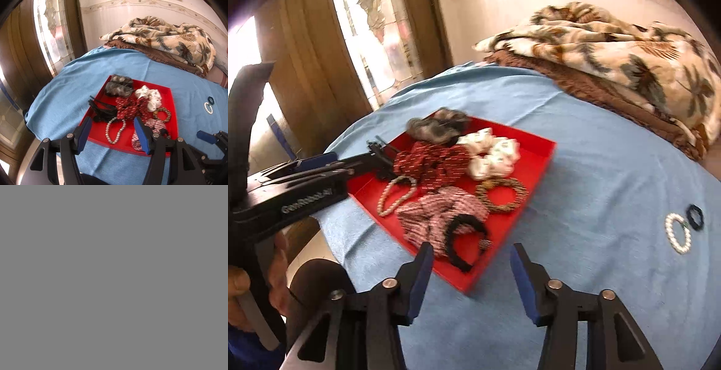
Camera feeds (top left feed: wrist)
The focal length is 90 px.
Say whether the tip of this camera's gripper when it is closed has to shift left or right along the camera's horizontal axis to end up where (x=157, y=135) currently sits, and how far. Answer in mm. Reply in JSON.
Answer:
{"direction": "right", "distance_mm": 44}

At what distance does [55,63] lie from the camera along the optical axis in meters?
0.710

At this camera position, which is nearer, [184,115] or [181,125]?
[181,125]

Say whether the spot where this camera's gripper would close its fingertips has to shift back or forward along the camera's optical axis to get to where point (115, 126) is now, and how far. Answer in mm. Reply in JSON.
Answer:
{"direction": "forward", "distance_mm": 83}

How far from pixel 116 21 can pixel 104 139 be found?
3.461 feet

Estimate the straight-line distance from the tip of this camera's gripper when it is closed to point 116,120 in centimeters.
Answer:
9.2

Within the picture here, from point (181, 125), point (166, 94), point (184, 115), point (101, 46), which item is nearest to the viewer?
point (181, 125)

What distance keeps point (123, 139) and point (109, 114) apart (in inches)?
2.70

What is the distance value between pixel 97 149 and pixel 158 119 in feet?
0.584

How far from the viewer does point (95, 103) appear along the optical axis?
0.245 meters

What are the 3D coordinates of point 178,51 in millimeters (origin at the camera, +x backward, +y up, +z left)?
(-388, 278, -413)

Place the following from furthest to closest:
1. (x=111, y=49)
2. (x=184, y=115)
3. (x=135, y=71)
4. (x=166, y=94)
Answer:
1. (x=111, y=49)
2. (x=135, y=71)
3. (x=166, y=94)
4. (x=184, y=115)

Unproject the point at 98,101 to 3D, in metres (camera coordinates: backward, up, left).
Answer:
(-0.227, -0.016, 0.039)

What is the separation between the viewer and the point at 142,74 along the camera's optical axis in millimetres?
395

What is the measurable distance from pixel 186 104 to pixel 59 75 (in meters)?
0.635

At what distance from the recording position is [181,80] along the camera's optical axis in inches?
14.14

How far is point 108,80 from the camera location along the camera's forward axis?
30.5cm

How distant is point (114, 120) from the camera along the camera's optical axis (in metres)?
0.216

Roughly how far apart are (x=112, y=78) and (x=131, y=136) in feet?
0.645

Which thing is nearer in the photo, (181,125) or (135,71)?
(181,125)

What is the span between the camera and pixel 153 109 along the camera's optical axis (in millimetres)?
226

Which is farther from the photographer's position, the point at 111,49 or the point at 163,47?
the point at 111,49

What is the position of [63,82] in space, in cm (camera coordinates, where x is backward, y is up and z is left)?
(-37.0, 6.1, 23.7)

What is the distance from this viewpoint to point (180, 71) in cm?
42.5

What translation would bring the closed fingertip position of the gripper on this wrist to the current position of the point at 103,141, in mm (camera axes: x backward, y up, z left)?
(-56, -75, 23)

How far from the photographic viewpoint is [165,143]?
0.063 metres

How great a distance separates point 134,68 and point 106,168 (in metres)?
0.443
